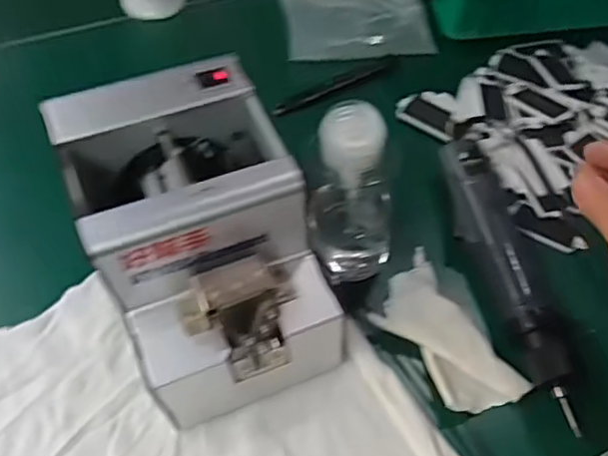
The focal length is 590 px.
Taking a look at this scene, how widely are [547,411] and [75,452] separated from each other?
32.9 cm

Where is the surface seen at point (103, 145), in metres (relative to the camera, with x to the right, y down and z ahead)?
(-0.121, -0.047, 0.393)

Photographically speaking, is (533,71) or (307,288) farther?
(533,71)

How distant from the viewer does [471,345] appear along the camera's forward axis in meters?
0.41

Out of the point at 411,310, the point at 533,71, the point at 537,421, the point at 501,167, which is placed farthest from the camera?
the point at 533,71

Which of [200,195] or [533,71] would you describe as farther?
[533,71]

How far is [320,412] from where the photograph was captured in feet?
1.34

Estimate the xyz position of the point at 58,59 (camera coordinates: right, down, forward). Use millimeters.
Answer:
(-248, -167, 679)

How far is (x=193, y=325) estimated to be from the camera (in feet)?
1.18

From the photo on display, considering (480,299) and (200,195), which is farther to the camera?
(480,299)

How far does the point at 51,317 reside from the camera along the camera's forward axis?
0.46m

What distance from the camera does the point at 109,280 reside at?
348 mm

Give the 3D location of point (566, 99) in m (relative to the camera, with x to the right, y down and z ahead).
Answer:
(0.256, -0.123, 0.569)

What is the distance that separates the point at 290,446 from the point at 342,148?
205 mm

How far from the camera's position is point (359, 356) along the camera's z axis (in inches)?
16.76

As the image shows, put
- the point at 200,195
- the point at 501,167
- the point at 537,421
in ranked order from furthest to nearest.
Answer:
the point at 501,167, the point at 537,421, the point at 200,195

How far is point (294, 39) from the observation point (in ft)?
2.12

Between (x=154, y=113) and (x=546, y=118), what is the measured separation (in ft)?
1.15

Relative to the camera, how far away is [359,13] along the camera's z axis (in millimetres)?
655

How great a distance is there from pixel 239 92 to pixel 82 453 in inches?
10.33

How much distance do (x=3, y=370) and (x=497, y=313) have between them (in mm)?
366

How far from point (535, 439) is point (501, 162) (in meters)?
0.26

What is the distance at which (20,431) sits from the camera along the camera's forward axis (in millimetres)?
410
